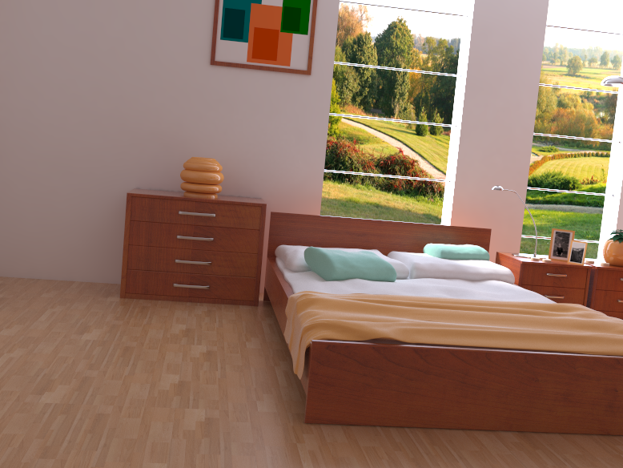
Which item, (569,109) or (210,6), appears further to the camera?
(569,109)

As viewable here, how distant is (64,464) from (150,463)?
24 cm

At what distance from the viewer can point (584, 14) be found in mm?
6596

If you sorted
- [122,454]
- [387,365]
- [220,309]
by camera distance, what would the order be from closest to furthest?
[122,454]
[387,365]
[220,309]

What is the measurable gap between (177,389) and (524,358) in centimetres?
130

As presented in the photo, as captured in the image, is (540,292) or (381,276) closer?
(381,276)

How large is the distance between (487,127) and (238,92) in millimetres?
1674

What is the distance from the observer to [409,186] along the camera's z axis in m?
6.86

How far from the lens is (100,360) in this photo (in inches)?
117

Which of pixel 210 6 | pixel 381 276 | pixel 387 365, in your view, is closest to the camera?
pixel 387 365

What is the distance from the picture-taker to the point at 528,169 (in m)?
4.84

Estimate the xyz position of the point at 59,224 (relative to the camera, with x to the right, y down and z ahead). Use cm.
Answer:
(-159, -6, 445)

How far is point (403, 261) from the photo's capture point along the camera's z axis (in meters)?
4.19

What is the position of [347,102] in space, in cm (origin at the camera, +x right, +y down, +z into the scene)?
(34, -125, 670)

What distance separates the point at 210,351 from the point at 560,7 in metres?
5.11

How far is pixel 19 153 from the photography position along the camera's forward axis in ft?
14.3

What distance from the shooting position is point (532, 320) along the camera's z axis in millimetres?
2965

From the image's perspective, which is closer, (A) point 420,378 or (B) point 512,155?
(A) point 420,378

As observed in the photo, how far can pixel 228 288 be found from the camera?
424 centimetres

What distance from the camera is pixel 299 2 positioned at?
4.48m

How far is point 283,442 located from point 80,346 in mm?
1256

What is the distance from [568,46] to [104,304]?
4.95m

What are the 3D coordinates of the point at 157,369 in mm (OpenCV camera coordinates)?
(-638, 557, 2939)
